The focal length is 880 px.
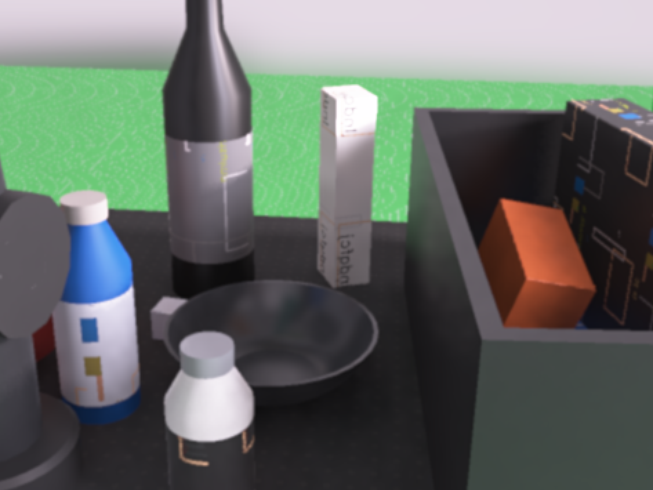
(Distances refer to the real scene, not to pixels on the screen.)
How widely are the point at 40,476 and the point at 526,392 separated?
29.1 centimetres

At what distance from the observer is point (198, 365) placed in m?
0.486

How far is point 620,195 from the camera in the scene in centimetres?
65.4

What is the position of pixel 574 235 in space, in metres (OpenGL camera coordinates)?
(0.203, 0.008, -0.726)

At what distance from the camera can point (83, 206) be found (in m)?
0.567

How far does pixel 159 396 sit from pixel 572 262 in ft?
1.032

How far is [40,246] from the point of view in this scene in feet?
1.628

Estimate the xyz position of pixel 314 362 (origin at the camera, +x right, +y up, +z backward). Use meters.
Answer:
(-0.010, -0.092, -0.694)

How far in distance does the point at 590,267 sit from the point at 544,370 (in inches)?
12.72

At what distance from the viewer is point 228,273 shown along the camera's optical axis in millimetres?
781

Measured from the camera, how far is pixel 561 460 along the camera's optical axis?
42.4 cm

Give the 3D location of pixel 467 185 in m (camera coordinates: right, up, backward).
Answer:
(0.124, 0.052, -0.781)

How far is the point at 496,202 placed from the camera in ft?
2.581

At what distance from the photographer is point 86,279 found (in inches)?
22.65

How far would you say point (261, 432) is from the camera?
0.616 metres
